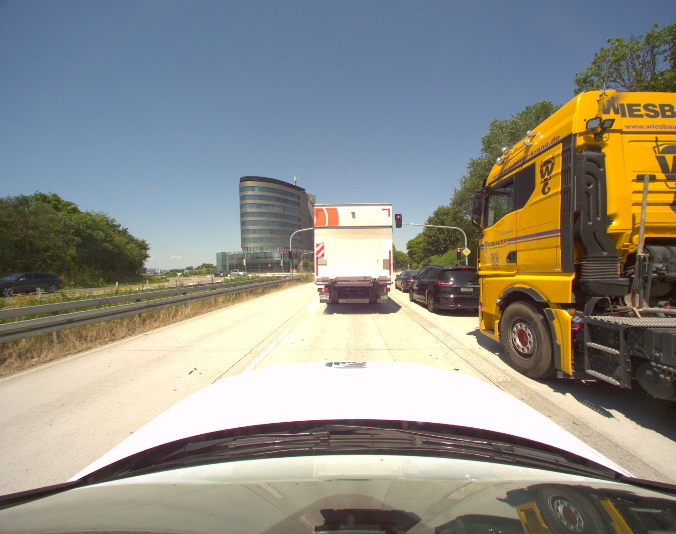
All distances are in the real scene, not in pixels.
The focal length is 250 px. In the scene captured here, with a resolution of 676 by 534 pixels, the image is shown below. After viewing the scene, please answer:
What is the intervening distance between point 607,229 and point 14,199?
34.5m

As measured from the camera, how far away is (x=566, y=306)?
317 cm

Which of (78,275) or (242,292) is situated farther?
(78,275)

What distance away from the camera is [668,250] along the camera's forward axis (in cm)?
294

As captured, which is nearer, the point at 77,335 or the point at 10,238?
the point at 77,335

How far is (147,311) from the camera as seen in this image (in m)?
7.06

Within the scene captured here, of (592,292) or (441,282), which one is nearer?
(592,292)

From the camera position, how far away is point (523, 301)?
11.9 ft

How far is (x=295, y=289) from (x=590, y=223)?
1786 cm

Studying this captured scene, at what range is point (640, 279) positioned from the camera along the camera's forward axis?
9.38ft

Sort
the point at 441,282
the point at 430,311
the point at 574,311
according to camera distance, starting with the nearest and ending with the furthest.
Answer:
the point at 574,311
the point at 441,282
the point at 430,311

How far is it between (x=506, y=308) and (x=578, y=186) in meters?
1.89

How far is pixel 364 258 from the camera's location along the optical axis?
8381 mm

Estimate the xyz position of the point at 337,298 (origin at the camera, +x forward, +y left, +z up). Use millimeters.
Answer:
(8548, 180, -1108)

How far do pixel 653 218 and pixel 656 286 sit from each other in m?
0.85

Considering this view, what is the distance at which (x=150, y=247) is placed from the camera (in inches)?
2436

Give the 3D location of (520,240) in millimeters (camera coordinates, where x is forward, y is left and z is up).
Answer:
(3719, -2616, 365)

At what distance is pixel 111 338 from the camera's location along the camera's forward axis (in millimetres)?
5615

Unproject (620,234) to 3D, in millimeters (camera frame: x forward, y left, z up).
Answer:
(2946, -3230, 357)

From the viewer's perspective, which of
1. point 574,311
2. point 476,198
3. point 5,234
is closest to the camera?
point 574,311

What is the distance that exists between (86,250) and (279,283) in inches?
990

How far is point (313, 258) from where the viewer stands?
26.2 ft

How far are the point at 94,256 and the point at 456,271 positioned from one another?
144 ft
